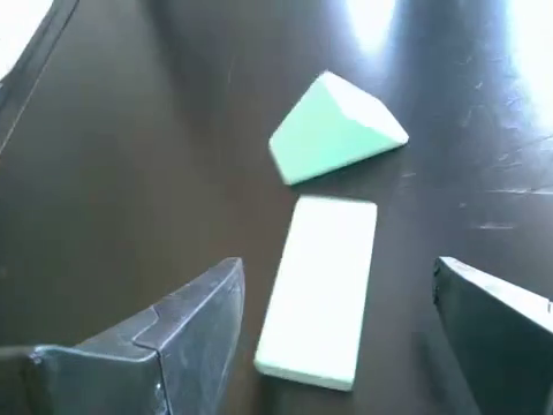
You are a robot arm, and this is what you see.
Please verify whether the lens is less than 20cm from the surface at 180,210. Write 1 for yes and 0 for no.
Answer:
1
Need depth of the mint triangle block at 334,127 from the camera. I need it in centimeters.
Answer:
The depth is 15.5cm.
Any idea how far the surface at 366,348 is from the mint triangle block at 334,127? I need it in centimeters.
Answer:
Just about 8.7cm.
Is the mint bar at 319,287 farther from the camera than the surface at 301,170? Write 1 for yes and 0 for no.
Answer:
0
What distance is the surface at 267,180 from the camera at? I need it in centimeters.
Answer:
17.3cm from the camera.
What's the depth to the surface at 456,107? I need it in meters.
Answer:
The surface at 456,107 sits about 0.180m away.
